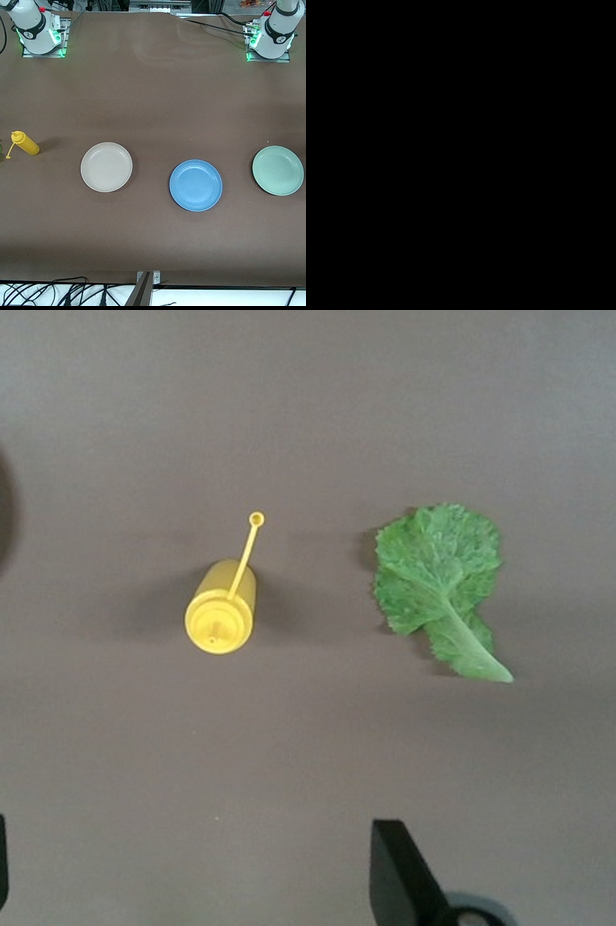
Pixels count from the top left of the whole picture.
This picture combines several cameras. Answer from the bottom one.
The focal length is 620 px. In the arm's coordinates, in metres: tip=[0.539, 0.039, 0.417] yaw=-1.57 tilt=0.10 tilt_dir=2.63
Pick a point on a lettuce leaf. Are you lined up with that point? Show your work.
Lettuce leaf: at (441, 586)
Where the gripper would land: (236, 614)
Error right in the picture ≈ 0.175 m
Error up in the picture ≈ -0.002 m
Picture right, in the arm's axes = (cos(yaw), sin(yaw)) = (cos(-1.57), sin(-1.57)) = (0.001, -1.000)
Picture up, in the arm's axes = (-sin(yaw), cos(yaw)) = (1.000, 0.001)
Move = error right × picture right + error up × picture up = 0.175 × (0.001, -1.000) + (-0.002) × (1.000, 0.001) = (-0.002, -0.175) m
New position = tip + move = (0.539, 0.039) + (-0.002, -0.175) = (0.537, -0.136) m
Length of the move = √((-0.002)² + (-0.175)²) = 0.175 m
Lined up (within 0.02 m)? 0.175 ≥ 0.02, so no
